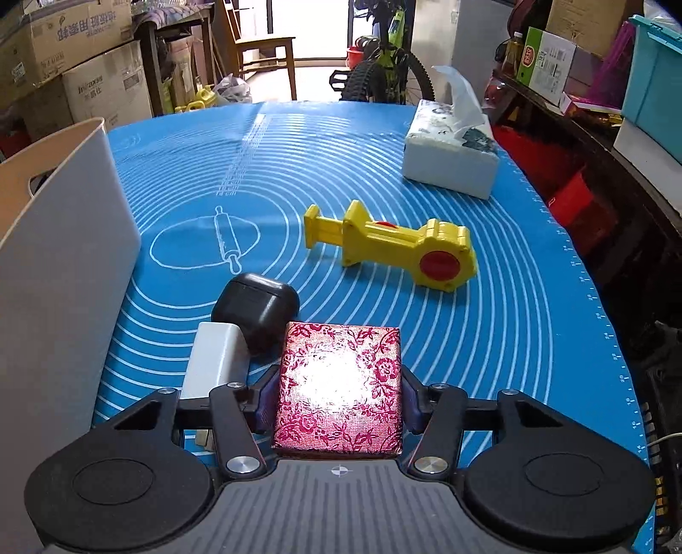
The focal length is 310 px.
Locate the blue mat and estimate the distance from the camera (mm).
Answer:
(512,319), 194 mm

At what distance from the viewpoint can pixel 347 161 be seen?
1.010ft

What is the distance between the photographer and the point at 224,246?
0.753 feet

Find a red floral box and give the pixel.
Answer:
(339, 388)

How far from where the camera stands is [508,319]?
0.194 metres

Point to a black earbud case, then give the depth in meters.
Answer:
(255, 308), 0.168 meters

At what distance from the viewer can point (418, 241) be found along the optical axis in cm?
18.6

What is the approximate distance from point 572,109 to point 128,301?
3.013 ft

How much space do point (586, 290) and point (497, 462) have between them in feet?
0.800

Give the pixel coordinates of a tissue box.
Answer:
(452,157)

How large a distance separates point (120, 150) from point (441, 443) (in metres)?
0.527

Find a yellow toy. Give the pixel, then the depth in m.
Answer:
[393, 245], 0.191 m

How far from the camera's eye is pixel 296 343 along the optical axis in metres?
0.120

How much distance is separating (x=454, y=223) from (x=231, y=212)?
19.0 cm

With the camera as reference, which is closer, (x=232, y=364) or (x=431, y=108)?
(x=232, y=364)

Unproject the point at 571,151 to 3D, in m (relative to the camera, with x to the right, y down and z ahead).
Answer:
(0.692, -0.441, 0.679)

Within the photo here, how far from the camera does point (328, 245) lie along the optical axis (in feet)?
0.758

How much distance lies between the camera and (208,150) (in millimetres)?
331

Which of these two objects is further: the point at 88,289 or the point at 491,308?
the point at 491,308

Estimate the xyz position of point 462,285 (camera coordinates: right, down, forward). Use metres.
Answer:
(0.086, -0.009, 0.210)

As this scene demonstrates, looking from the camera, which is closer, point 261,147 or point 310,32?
point 261,147

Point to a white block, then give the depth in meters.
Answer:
[218, 360], 0.136 meters

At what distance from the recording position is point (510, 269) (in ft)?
0.728
